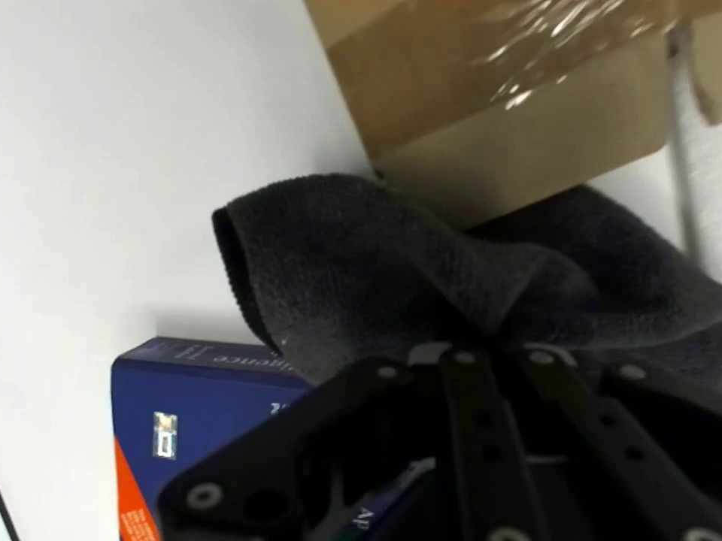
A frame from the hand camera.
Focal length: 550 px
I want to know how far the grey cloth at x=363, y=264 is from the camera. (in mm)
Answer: 167 millimeters
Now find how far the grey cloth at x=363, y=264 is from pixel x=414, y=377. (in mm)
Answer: 53 millimeters
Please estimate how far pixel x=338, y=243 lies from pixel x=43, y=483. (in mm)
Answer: 321 millimeters
